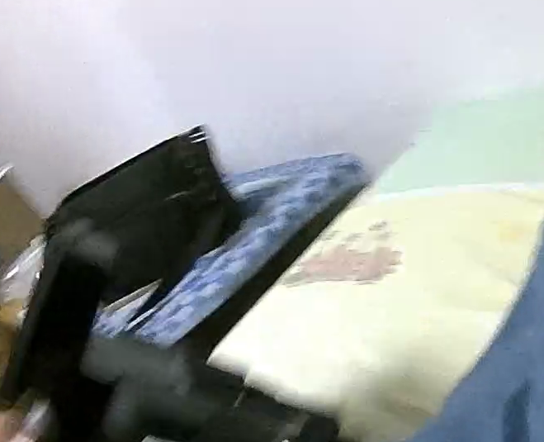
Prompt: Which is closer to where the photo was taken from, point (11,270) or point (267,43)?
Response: That would be point (267,43).

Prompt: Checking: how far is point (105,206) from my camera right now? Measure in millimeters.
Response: Depth: 830mm.

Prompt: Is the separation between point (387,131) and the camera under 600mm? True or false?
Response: false

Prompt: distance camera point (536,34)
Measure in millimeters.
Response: Roughly 682mm from the viewpoint.

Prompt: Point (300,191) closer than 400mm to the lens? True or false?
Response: false

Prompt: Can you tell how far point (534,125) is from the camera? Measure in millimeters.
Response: 643mm.

